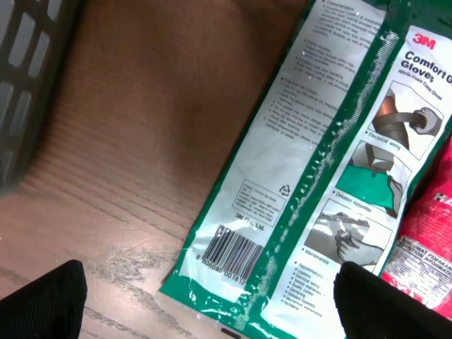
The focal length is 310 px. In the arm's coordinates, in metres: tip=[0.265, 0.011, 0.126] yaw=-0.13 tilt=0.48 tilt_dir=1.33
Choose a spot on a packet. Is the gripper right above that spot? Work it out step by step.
Packet: at (379, 73)
Going straight down, the gripper lands at: (197, 219)
Offset right in the image: about 0.127 m
Offset up in the image: about 0.105 m
Image right, in the arm's axes = (cos(yaw), sin(yaw)) = (cos(-0.13), sin(-0.13)) = (0.992, -0.130)
Image up, in the arm's axes = (-sin(yaw), cos(yaw)) = (0.130, 0.992)
Move = offset right * image right + offset up * image up = 0.127 * (0.992, -0.130) + 0.105 * (0.130, 0.992) = (0.140, 0.088) m
Target = tip + move = (0.265, 0.011) + (0.140, 0.088) = (0.405, 0.099) m
Distance to move = sqrt(0.140^2 + 0.088^2) = 0.165 m
Lined up (within 0.02 m)? 0.165 >= 0.02, so no
